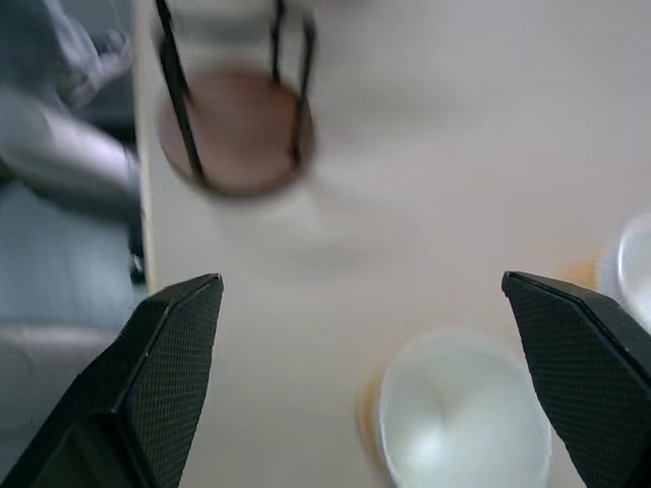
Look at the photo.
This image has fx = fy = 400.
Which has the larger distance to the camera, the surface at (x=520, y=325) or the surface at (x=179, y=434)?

surface at (x=520, y=325)

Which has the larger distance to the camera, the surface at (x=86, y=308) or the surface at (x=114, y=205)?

surface at (x=86, y=308)

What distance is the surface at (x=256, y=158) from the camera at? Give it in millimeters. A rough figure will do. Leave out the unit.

270

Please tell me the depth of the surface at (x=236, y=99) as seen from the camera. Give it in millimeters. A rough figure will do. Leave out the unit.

281

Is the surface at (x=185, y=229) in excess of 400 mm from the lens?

Nope.

